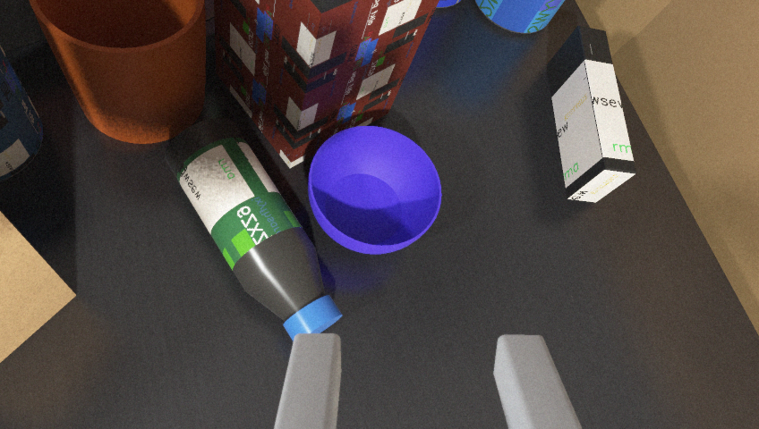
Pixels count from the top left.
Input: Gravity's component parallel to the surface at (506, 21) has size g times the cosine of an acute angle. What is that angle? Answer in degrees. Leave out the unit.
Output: 0
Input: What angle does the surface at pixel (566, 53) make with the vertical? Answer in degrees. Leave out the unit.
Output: 0
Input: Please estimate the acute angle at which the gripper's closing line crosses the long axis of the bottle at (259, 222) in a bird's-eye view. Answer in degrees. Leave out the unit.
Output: 55
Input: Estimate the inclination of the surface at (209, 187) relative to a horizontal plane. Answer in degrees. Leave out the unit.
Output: 36
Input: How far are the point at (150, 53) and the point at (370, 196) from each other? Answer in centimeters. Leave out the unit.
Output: 15.4
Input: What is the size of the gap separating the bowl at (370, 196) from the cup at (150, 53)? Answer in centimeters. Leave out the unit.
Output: 8.2
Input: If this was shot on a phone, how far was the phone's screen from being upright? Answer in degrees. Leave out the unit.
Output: 62
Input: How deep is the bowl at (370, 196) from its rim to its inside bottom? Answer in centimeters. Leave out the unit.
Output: 3.5
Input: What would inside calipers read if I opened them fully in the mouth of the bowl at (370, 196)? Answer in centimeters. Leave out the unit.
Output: 7.7
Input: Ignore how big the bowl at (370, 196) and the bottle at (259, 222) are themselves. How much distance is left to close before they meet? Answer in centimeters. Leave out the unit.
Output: 1.0
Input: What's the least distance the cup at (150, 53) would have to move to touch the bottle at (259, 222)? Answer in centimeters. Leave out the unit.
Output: 2.1
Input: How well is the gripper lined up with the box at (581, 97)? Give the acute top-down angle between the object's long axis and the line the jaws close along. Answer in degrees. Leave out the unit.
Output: 90
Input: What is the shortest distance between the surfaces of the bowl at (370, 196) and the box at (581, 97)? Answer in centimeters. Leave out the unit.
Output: 11.7
